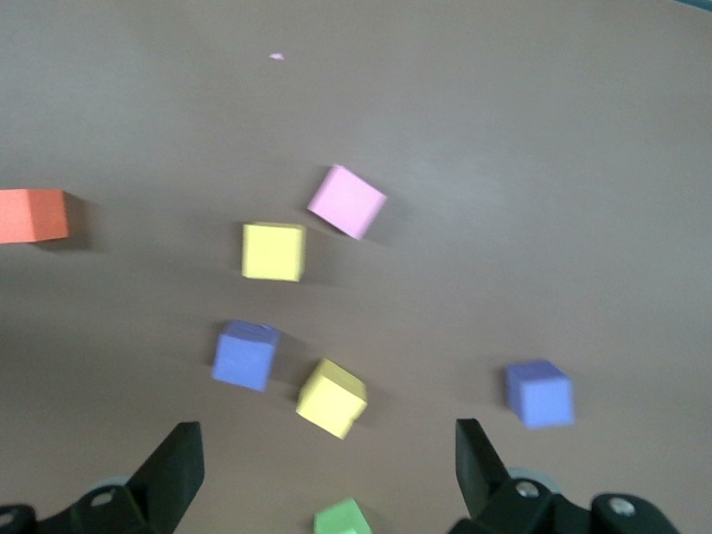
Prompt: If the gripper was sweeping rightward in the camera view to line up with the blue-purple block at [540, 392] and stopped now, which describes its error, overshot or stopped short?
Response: Stopped short.

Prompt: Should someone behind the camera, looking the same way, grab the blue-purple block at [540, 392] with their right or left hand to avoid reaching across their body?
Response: Right.

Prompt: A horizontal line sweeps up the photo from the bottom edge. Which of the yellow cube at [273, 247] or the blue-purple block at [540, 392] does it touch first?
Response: The blue-purple block.

